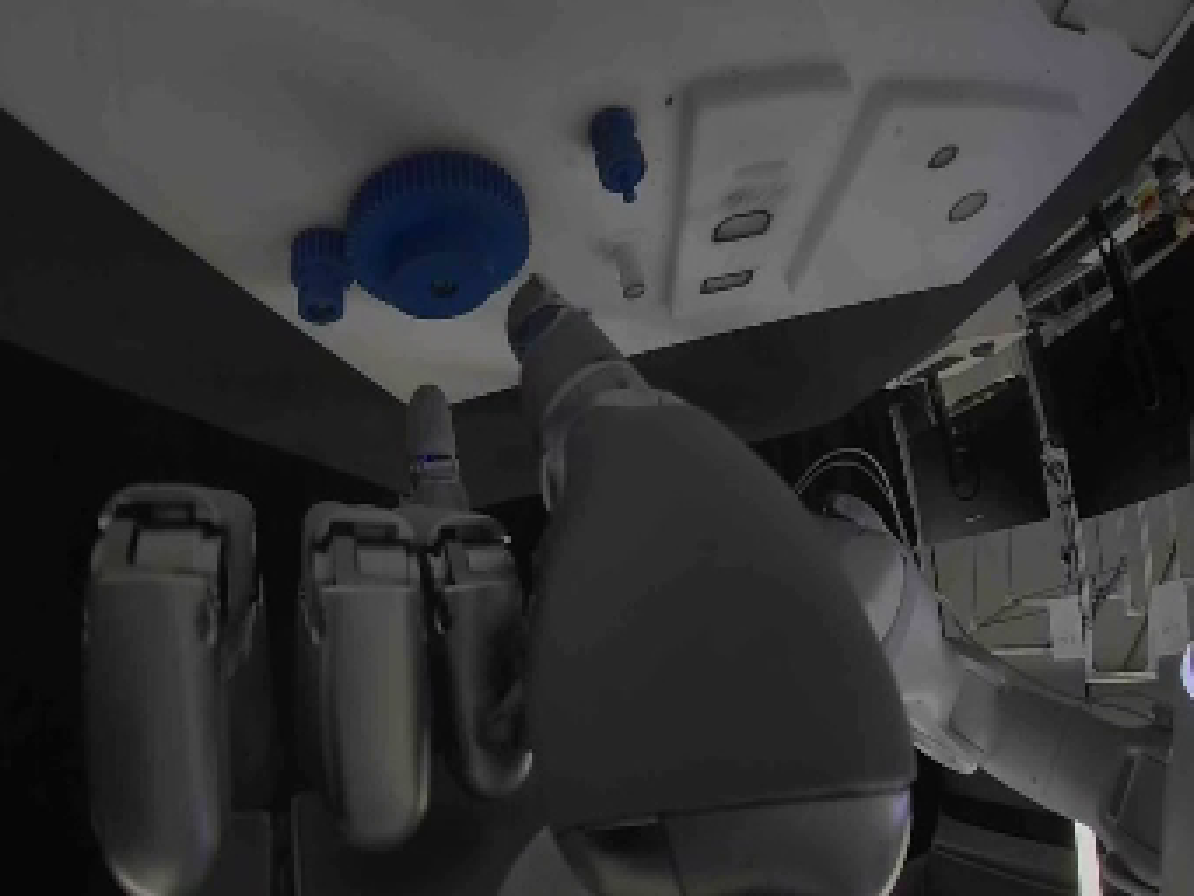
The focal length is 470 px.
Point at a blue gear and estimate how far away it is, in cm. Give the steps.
Position in the image: (439, 236)
Endpoints: (421, 150), (448, 316)
Size in pixels = √((448 − 421)² + (316 − 150)²) = 168 px
Actual size ≈ 4.7 cm
Depth = focal length × actual size ÷ size in pixels = 470 × 4.7 ÷ 168 = 13.1 cm
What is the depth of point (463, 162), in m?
0.12
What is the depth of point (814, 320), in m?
0.27
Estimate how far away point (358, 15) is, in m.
0.08
